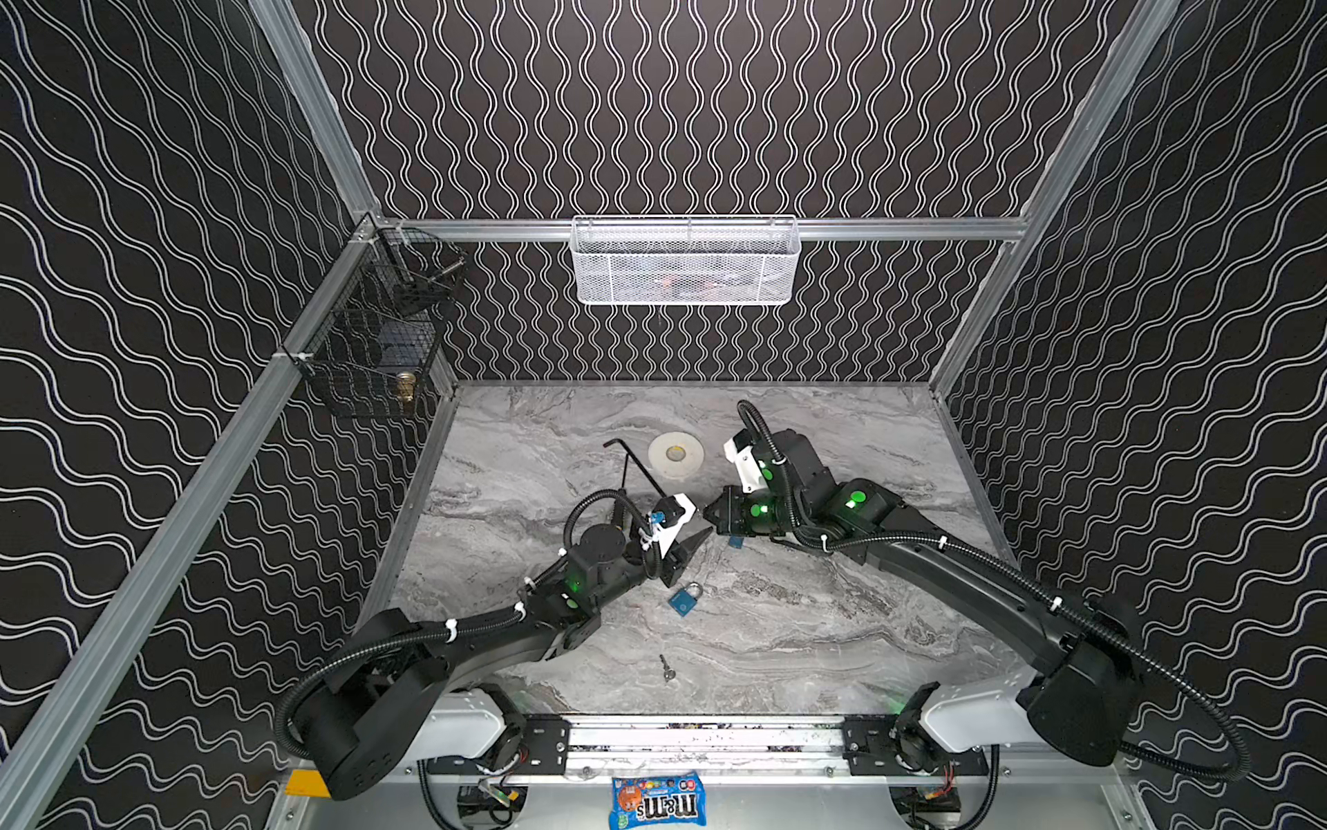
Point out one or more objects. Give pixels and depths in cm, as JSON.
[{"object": "aluminium base rail", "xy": [600, 747], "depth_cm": 77.0}, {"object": "large blue padlock", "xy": [685, 599], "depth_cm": 88.9}, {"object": "white tape roll", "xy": [676, 456], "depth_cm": 108.8}, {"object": "brass padlock in basket", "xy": [405, 379], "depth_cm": 82.3}, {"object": "black wire basket", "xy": [373, 352], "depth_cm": 95.2}, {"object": "black hex key", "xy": [617, 440], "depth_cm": 111.7}]
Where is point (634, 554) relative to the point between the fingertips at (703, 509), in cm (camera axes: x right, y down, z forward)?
-9.9, 5.1, -7.5
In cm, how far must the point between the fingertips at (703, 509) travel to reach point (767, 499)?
14.4
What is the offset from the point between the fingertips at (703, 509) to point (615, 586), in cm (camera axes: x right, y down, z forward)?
-12.3, 8.9, -9.5
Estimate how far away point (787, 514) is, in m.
0.596
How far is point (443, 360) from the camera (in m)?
1.188
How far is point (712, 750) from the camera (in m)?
0.768
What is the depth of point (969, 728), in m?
0.580
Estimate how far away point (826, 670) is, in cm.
82.8
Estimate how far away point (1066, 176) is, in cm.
85.5
